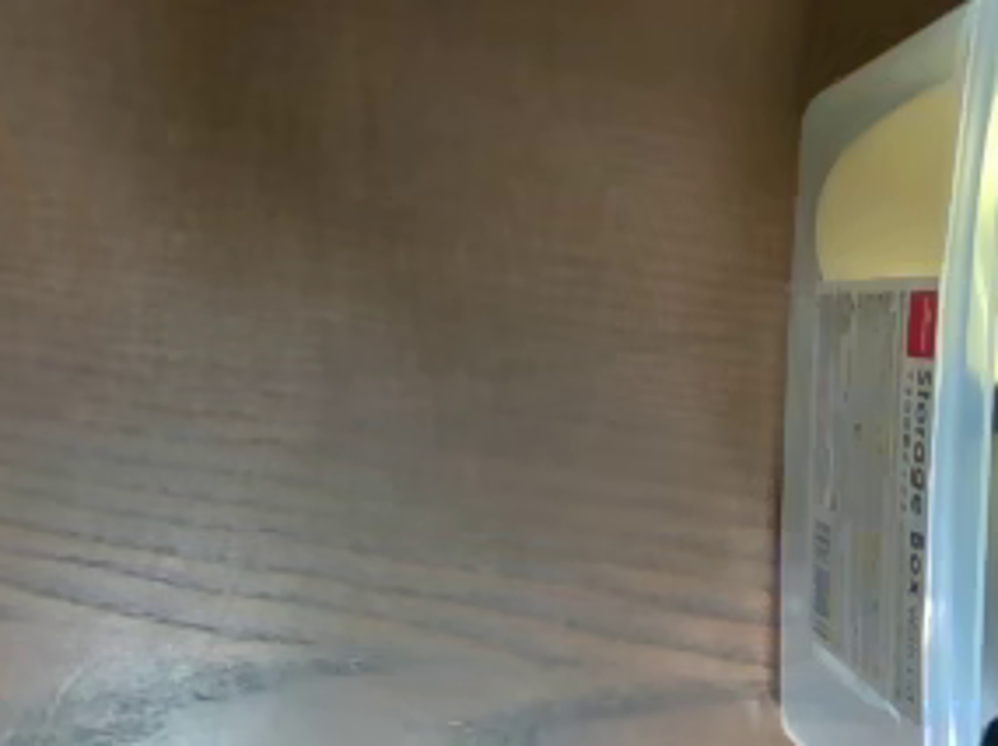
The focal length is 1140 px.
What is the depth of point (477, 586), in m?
0.277
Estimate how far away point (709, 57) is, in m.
0.272
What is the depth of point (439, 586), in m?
0.276
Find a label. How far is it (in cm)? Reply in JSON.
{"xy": [870, 358], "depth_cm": 22.5}
